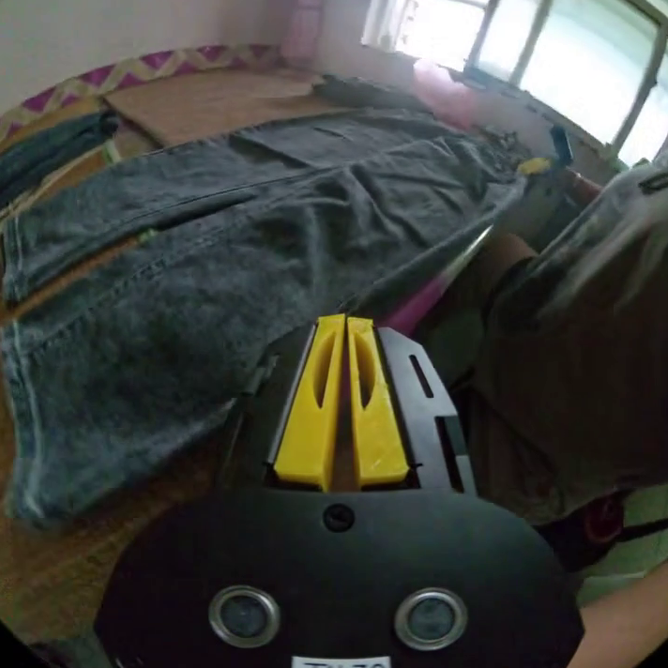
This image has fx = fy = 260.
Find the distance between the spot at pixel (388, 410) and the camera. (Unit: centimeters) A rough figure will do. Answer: About 8 cm.
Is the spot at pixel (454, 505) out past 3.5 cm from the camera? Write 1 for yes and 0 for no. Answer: 1
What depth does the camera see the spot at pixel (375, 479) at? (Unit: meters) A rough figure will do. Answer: Its depth is about 0.06 m.
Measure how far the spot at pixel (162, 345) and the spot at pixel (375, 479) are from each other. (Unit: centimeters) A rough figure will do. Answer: About 17 cm, straight-line.
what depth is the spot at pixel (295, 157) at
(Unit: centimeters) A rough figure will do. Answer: 36 cm.
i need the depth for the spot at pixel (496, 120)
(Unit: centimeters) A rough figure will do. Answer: I'd estimate 104 cm.
